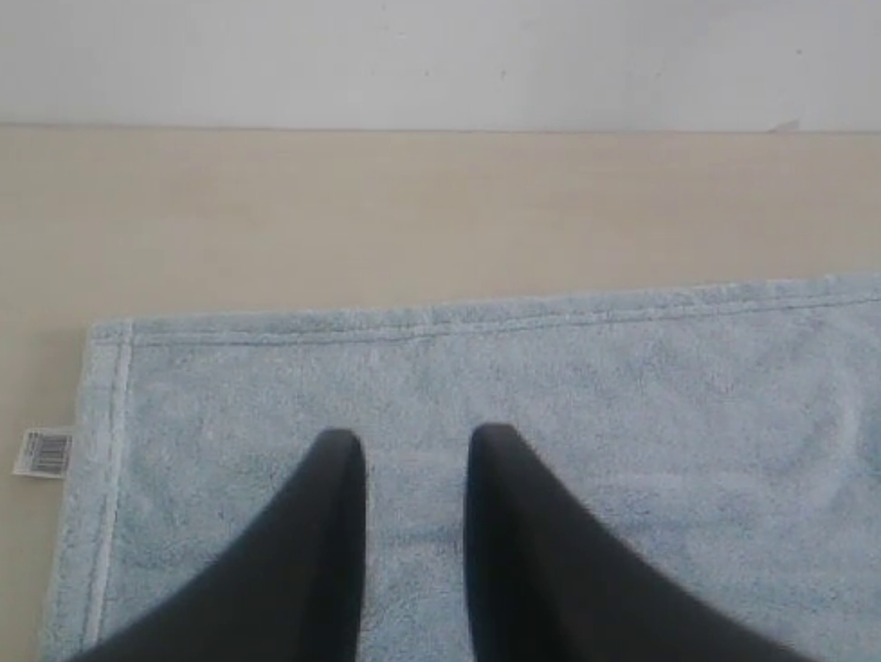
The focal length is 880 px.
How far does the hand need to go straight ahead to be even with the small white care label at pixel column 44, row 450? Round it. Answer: 25 centimeters
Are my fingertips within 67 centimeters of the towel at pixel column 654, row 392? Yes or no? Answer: yes
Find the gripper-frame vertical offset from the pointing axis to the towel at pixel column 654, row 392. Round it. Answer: down by 13 centimeters
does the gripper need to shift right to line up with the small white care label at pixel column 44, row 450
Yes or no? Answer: no
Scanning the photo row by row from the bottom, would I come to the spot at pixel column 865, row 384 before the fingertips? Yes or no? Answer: no
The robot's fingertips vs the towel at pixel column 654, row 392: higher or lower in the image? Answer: lower
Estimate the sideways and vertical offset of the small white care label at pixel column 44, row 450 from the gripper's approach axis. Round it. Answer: left by 17 centimeters, down by 14 centimeters
